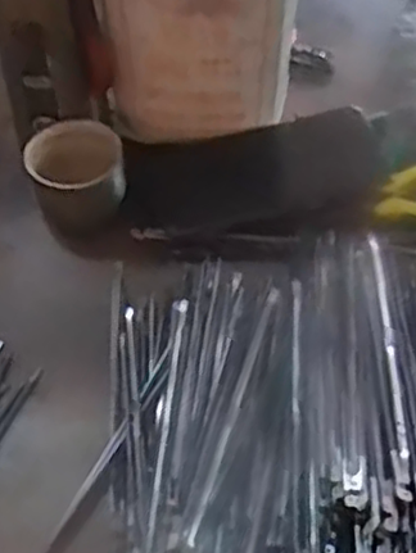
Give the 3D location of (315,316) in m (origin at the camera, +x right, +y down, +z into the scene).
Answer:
(0.062, 0.023, 0.499)

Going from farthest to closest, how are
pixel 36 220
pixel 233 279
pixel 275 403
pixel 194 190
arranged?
pixel 194 190 > pixel 36 220 > pixel 233 279 > pixel 275 403

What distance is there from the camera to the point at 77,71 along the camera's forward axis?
0.57 m

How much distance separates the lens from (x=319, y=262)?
0.53 metres

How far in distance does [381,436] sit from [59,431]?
7.20 inches

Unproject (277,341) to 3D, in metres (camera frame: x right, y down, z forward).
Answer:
(0.040, 0.038, 0.490)

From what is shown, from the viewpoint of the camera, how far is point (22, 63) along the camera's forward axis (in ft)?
1.78

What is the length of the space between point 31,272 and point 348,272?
8.14 inches

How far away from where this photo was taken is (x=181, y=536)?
416 mm

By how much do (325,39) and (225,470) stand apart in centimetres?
40.8

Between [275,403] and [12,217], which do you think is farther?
[12,217]

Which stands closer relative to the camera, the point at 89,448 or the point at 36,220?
the point at 89,448

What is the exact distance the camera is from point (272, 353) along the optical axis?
0.48 meters

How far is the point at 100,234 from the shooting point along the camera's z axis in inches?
22.79

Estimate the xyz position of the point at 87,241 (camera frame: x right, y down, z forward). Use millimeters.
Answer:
(-81, -23, 575)

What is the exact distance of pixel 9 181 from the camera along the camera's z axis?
1.996 feet

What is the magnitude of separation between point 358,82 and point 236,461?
1.183 feet

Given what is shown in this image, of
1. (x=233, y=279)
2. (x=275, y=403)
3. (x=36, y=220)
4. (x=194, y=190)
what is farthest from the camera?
(x=194, y=190)

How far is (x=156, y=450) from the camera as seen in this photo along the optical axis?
461mm

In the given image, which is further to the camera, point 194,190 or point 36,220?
point 194,190

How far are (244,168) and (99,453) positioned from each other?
27.6 centimetres

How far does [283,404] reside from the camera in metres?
0.46

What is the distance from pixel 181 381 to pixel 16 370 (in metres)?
0.11
